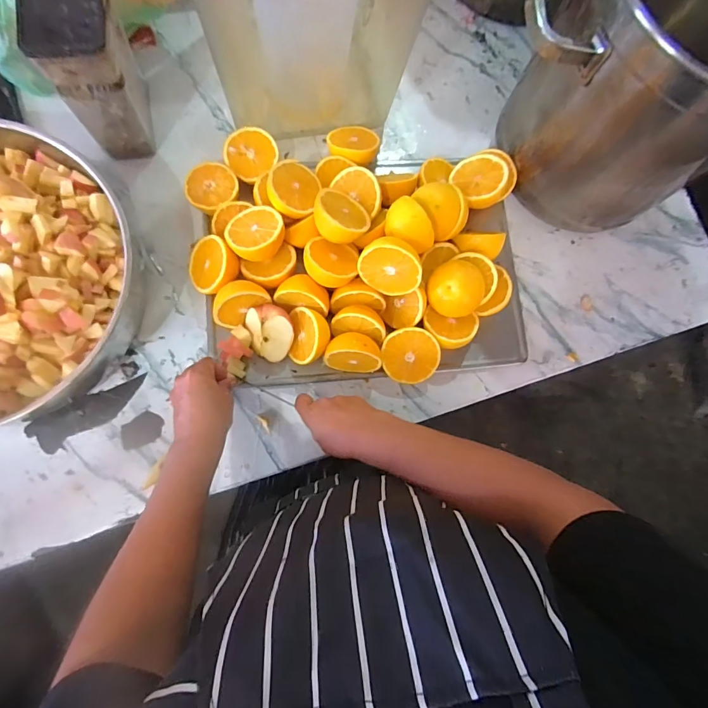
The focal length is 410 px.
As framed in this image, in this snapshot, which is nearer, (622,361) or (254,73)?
(254,73)

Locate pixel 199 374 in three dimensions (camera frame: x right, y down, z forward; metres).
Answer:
(-0.175, 0.023, 0.467)

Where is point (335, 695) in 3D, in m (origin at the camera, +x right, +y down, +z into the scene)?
(-0.009, 0.156, 0.188)

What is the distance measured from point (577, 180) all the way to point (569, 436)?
98.9 cm

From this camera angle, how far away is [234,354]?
21.62 inches

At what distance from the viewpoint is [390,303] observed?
56.7 centimetres

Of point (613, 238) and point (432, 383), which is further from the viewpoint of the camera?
point (613, 238)

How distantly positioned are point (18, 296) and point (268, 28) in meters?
0.45

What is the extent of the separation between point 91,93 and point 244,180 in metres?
0.19

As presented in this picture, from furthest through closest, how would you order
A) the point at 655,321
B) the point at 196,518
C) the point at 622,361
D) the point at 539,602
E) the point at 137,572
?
the point at 622,361
the point at 655,321
the point at 196,518
the point at 137,572
the point at 539,602

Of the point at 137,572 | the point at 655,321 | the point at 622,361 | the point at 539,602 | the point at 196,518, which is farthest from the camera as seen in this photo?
the point at 622,361

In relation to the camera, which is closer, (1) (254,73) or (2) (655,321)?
(1) (254,73)

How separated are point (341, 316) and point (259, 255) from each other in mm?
130

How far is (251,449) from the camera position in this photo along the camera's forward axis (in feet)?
1.81

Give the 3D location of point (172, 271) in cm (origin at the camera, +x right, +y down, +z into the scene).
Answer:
(-26.1, -11.8, 59.0)

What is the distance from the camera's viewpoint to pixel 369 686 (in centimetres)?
19.0

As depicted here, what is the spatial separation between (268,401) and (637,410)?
124.3 cm

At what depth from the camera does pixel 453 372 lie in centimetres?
59.4

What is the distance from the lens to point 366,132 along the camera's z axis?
23.50 inches

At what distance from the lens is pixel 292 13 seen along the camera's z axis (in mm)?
519

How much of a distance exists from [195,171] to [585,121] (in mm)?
510

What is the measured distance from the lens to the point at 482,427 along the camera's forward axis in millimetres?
1278

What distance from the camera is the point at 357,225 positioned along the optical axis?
524mm
